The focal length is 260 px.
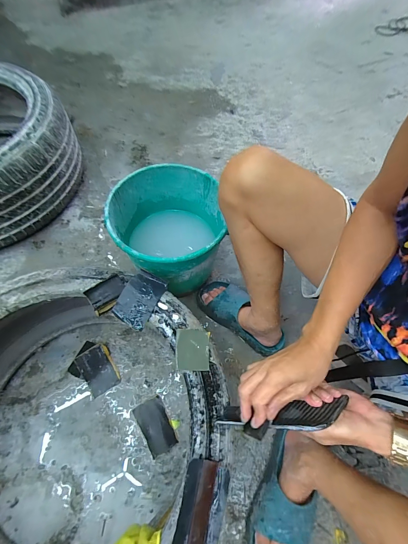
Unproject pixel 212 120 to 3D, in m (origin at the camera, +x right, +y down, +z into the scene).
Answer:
(0.035, -0.664, 1.117)

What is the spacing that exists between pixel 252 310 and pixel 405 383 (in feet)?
0.98

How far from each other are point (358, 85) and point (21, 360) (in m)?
1.77

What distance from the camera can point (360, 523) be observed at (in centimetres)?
36.2

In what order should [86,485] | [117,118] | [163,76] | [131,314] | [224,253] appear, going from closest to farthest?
[131,314] → [86,485] → [224,253] → [117,118] → [163,76]

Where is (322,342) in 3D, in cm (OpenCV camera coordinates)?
(16.0, 9.6, 34.4)

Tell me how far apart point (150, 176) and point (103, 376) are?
512 millimetres

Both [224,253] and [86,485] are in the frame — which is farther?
[224,253]

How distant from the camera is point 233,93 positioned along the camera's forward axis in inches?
47.24

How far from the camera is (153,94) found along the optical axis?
1.22 metres

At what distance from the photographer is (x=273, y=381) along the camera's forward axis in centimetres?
32.8

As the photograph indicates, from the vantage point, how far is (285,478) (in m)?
0.50

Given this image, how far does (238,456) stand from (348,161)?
1.08m

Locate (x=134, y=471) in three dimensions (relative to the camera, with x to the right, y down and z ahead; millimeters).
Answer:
(-151, 434, 555)

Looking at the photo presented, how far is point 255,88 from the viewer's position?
4.021 ft

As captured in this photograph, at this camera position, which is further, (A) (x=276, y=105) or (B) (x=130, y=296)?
(A) (x=276, y=105)

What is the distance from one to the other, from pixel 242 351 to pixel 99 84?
1344mm

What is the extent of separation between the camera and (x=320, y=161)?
3.336 feet

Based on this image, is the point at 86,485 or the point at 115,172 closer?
the point at 86,485

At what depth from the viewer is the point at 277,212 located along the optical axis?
39.3cm

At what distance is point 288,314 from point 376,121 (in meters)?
1.03

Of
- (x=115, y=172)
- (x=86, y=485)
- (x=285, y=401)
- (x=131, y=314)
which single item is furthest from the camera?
(x=115, y=172)

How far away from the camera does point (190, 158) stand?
3.342 ft
